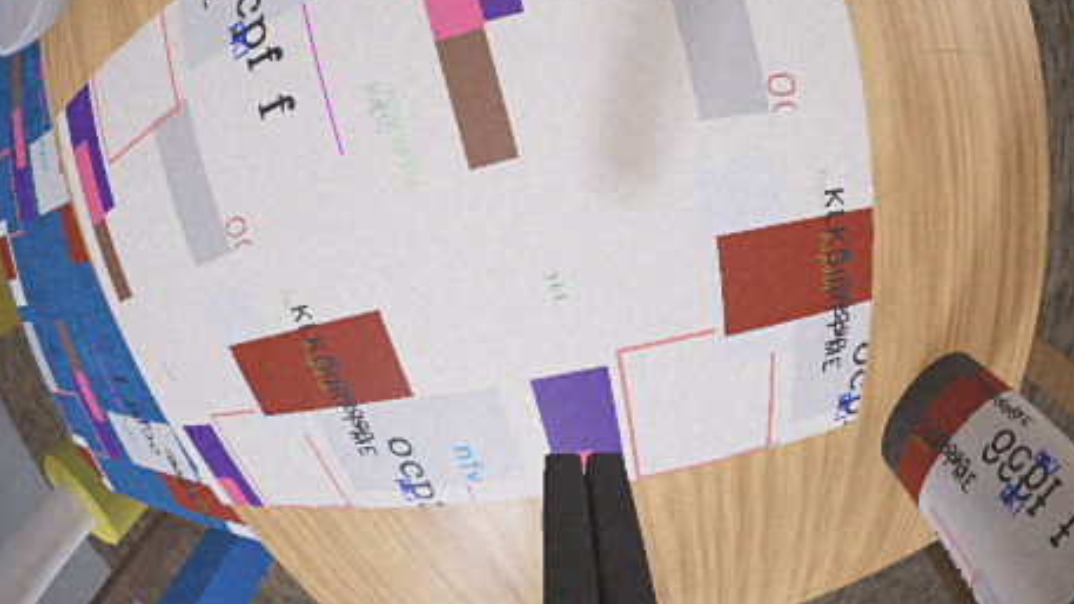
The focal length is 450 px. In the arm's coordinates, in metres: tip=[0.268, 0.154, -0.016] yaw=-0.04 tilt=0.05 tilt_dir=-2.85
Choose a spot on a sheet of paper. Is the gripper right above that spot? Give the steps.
Sheet of paper: at (494, 177)
Going straight down, the gripper lands at: (574, 365)
Offset right in the picture ≈ -0.023 m
Offset up in the picture ≈ 0.055 m
Picture right, in the arm's axes = (cos(yaw), sin(yaw)) = (cos(-0.04), sin(-0.04)) = (0.999, -0.040)
Picture up, in the arm's axes = (-sin(yaw), cos(yaw)) = (0.040, 0.999)
Move = offset right × picture right + offset up × picture up = -0.023 × (0.999, -0.040) + 0.055 × (0.040, 0.999) = (-0.021, 0.056) m
Goal = tip + move = (0.268, 0.154) + (-0.021, 0.056) = (0.247, 0.210) m
Distance to move = √((-0.021)² + 0.056²) = 0.060 m
Lined up (within 0.02 m)? 0.060 ≥ 0.02, so no
